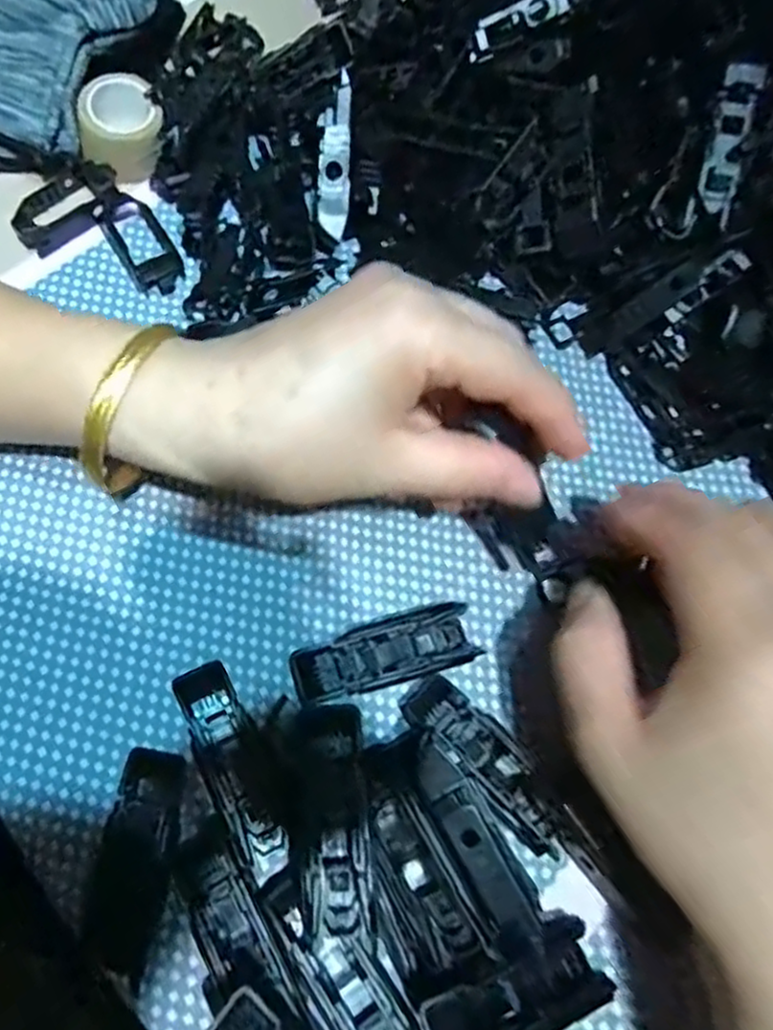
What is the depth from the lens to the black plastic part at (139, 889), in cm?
23.2
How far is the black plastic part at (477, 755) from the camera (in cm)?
24.0
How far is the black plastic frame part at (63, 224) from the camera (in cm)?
31.2
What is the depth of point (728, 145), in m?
0.272
